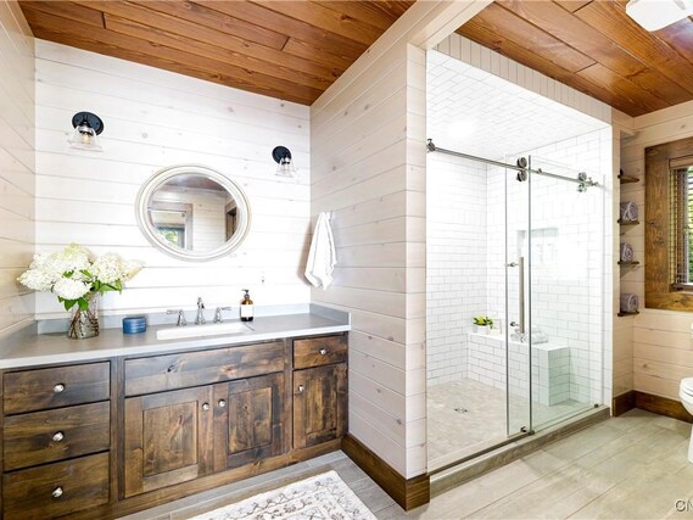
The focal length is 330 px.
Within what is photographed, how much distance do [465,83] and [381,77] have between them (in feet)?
2.04

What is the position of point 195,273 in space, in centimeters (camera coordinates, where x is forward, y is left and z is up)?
(230, 107, -9)

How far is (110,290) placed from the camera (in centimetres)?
183

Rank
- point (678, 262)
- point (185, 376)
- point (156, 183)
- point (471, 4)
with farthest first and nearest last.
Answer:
point (678, 262)
point (156, 183)
point (185, 376)
point (471, 4)

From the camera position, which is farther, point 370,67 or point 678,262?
point 678,262

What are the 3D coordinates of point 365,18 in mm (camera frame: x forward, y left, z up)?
(1770, -99, 1283)

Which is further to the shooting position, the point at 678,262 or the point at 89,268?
the point at 678,262

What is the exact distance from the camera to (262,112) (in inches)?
100

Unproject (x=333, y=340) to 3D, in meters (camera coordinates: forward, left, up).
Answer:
(2.18, 0.09, -0.53)

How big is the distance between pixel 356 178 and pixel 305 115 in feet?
3.24

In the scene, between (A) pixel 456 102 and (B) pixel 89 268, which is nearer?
(B) pixel 89 268

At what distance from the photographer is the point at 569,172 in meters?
2.72

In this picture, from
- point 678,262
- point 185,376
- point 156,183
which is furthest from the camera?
point 678,262

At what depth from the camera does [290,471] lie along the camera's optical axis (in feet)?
6.52

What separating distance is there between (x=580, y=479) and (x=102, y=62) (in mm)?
3820

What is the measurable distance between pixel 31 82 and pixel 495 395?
13.6 feet

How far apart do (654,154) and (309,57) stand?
9.88 feet

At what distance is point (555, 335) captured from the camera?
103 inches

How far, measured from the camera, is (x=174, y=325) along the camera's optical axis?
2123 millimetres

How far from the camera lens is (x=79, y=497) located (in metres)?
1.51

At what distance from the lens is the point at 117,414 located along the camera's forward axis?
157cm

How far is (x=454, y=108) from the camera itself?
8.27 feet

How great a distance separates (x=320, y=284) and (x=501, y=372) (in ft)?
6.84
